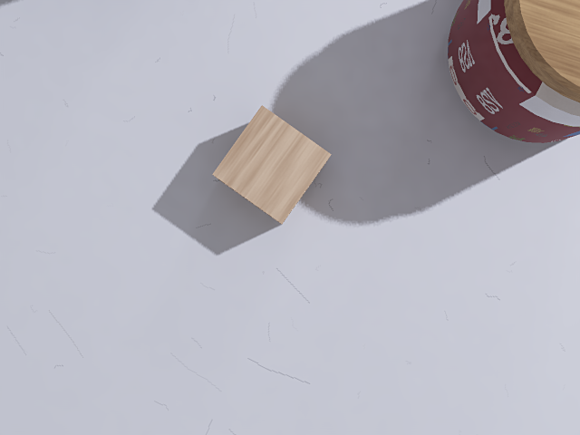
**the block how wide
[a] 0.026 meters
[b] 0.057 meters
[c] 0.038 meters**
[c]

